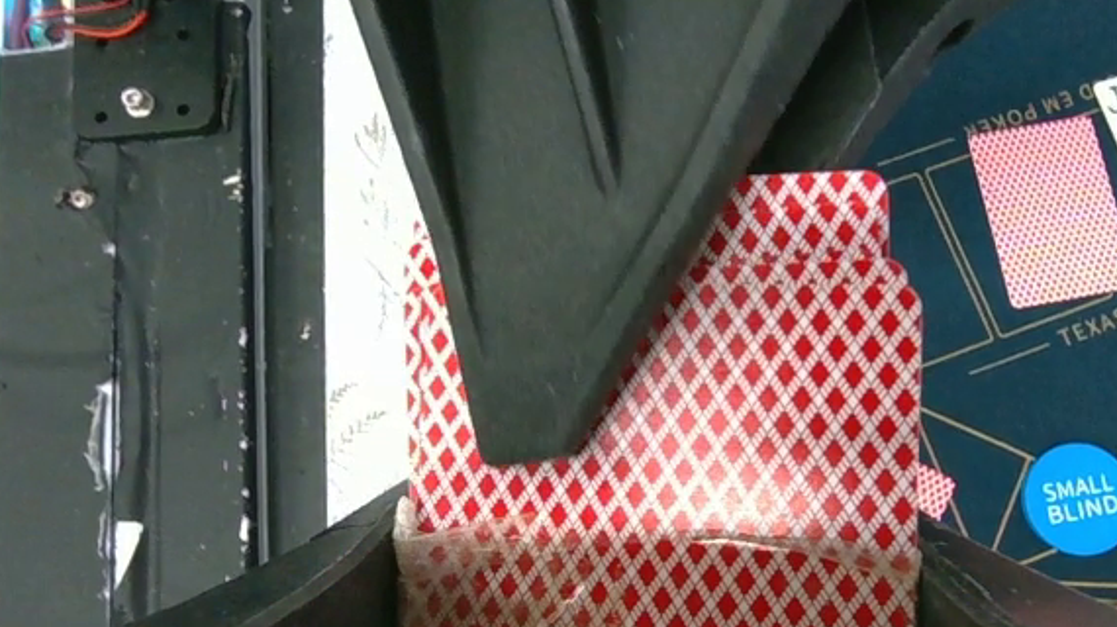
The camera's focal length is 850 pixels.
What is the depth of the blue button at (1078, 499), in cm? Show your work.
Physical size ~ 5.0 cm
Endpoints: (1078, 443), (1078, 555)
Apparent size = 555 - 443 = 112 px
Depth = focal length * physical size / apparent size = 850 * 5.0 / 112 = 37.9 cm
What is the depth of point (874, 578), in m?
0.10
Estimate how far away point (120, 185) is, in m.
0.41
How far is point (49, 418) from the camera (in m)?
0.39
